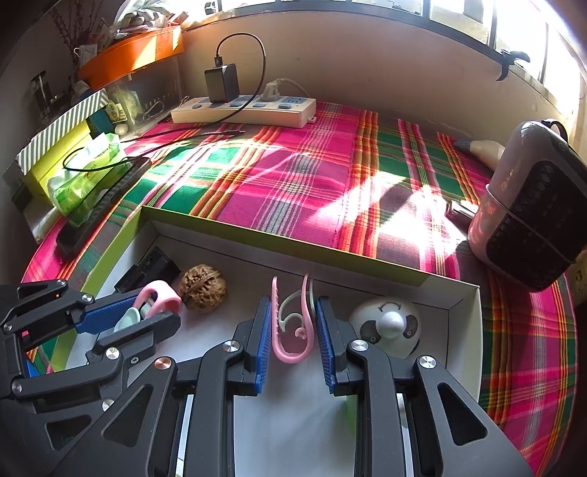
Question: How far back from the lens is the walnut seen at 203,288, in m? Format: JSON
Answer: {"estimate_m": 0.119}

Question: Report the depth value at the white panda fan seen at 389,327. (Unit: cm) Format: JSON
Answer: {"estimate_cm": 10.1}

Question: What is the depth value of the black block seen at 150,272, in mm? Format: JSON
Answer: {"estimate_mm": 128}

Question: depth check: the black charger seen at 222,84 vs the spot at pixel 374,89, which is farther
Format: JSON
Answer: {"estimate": "spot at pixel 374,89"}

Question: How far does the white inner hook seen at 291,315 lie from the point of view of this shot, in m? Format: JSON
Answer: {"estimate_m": 0.110}

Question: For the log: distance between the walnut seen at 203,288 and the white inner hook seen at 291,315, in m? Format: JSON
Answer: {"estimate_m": 0.052}

